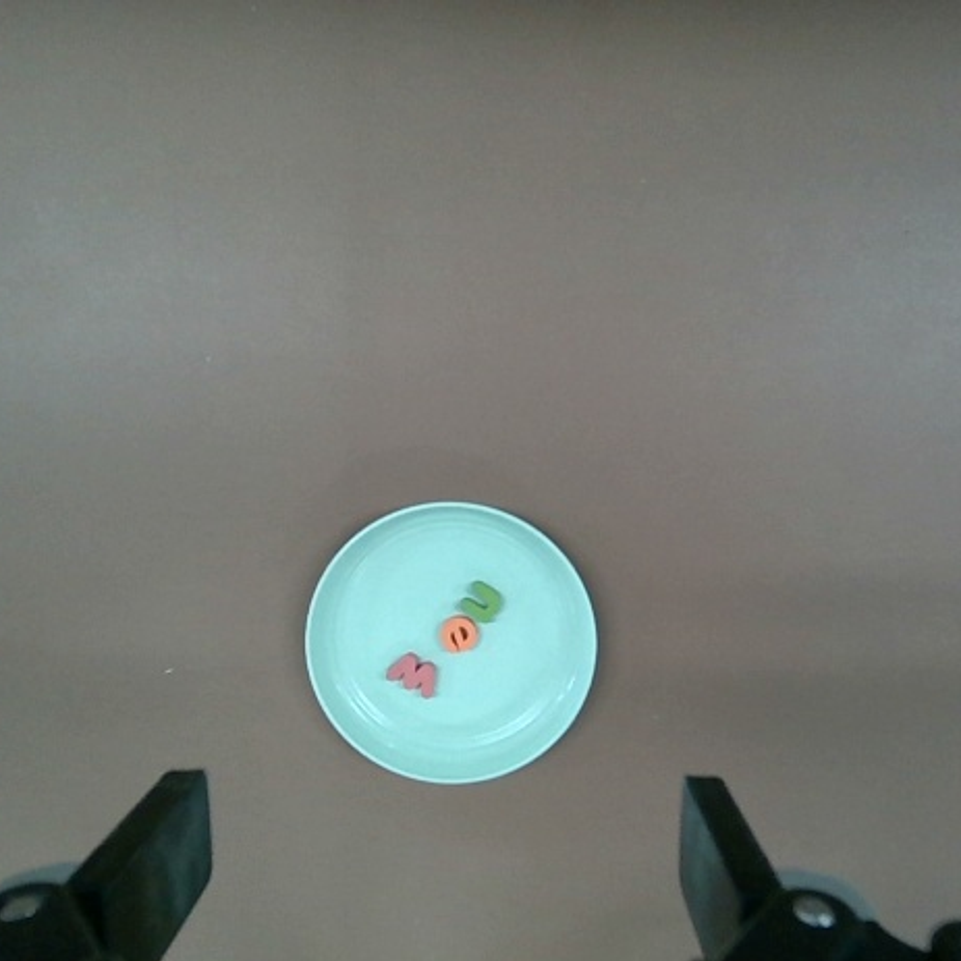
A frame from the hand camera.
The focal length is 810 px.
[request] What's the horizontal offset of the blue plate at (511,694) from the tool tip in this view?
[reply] right: 1.9 cm
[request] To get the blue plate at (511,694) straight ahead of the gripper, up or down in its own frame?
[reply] down
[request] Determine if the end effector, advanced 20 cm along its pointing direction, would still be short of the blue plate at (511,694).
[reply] yes
